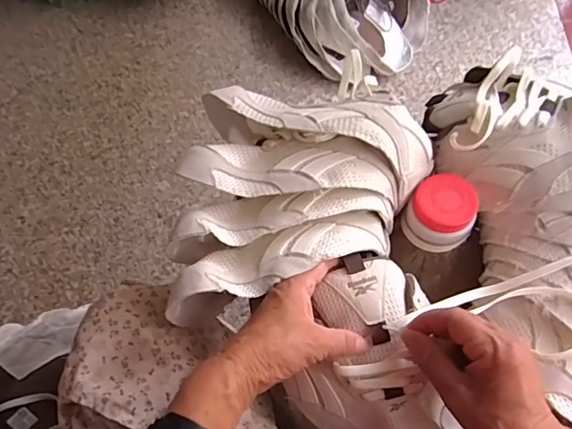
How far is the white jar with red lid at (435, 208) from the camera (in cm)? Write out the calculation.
Edge pixels: (439, 173), (439, 253)
Actual size: about 7.6 cm
Size in pixels = 253 - 173 = 80 px
Focal length: about 480 px
Distance = focal length * actual size / size in pixels = 480 * 7.6 / 80 = 45.6 cm
